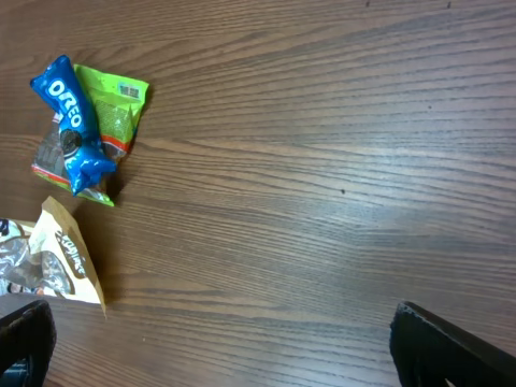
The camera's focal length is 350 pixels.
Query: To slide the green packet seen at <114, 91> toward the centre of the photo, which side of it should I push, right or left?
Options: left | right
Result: left
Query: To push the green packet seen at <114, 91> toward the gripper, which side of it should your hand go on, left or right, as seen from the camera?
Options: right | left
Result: left
